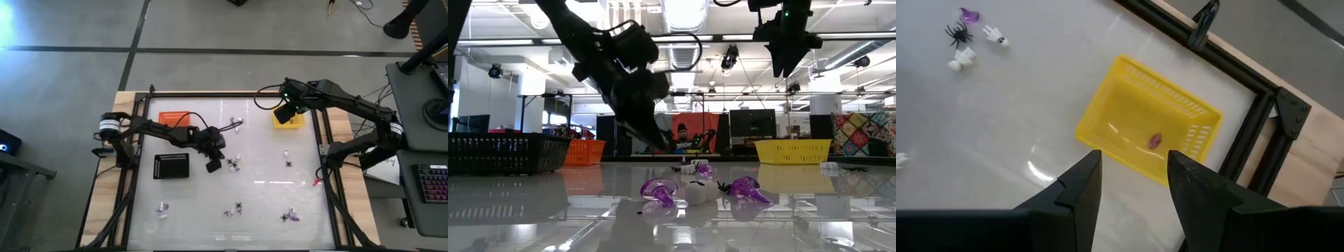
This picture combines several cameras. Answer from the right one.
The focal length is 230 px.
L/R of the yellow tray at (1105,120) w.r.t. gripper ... left
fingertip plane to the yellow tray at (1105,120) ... 20.2 cm
